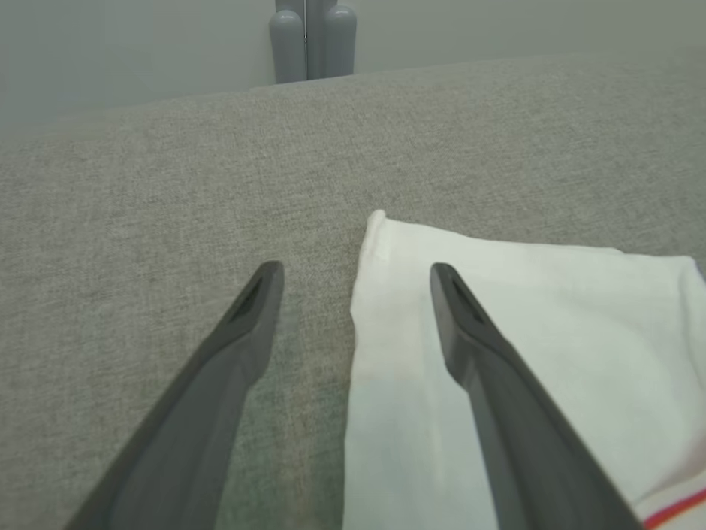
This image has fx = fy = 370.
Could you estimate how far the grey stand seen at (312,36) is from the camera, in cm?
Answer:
43.5 cm
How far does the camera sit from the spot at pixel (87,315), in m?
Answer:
0.114 m
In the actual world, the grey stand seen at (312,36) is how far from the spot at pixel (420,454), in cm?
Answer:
47.5 cm
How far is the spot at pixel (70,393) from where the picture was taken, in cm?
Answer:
10.4 cm
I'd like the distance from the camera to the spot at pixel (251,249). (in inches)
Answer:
5.1 in
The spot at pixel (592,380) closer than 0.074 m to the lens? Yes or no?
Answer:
no
